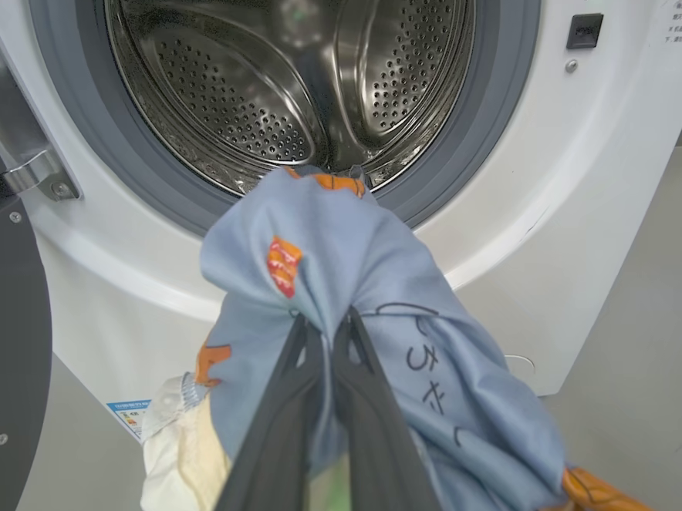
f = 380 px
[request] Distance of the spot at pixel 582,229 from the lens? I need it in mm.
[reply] Roughly 336 mm.
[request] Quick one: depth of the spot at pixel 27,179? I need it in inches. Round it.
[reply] About 10 in from the camera.
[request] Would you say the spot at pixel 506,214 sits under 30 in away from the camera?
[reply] yes
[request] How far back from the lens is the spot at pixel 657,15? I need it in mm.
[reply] About 232 mm.
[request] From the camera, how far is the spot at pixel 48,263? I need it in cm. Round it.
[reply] Maybe 30 cm.
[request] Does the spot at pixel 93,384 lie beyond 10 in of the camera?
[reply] yes
